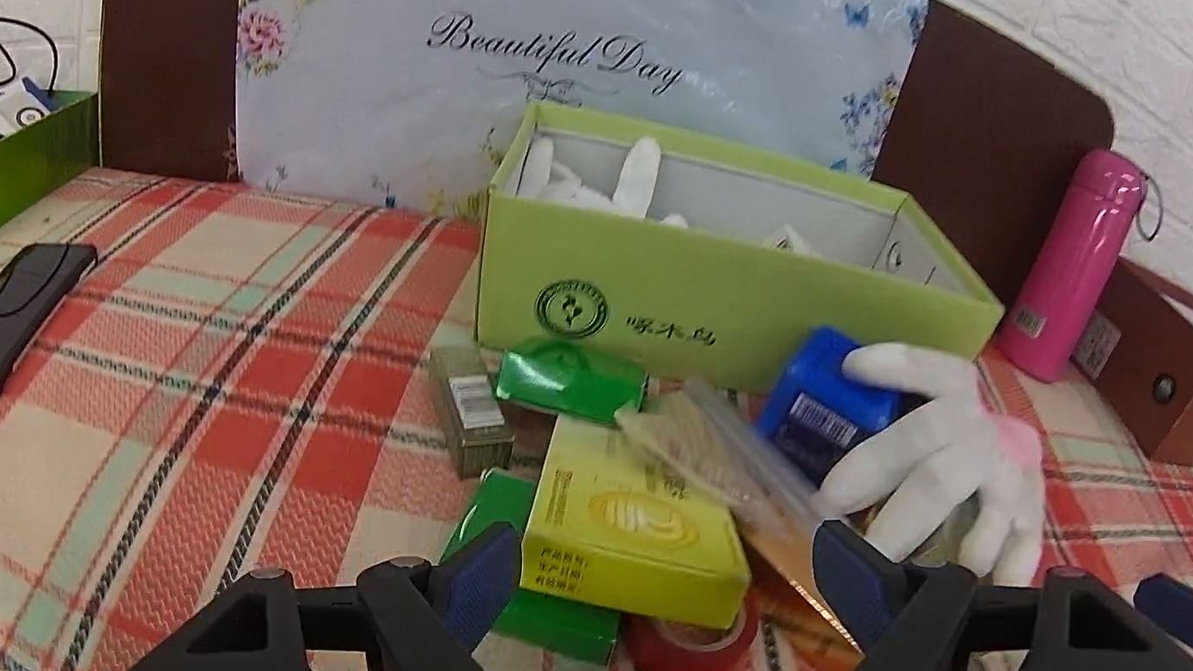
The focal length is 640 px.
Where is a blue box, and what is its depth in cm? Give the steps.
Location: (825, 405)
Opposite edges: (786, 368), (864, 440)
Apparent size = √((864 − 786)² + (440 − 368)²) = 106 px
Actual size ≈ 4.8 cm
Depth = focal length × actual size ÷ apparent size = 640 × 4.8 ÷ 106 = 29.0 cm
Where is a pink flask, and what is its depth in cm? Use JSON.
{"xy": [1080, 268], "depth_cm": 42.1}
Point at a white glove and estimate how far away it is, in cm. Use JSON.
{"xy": [942, 456], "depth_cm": 26.0}
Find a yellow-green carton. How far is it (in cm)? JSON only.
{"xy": [633, 526], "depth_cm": 18.5}
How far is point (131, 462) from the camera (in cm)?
19.8
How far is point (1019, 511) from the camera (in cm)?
25.1
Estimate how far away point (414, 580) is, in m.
0.097
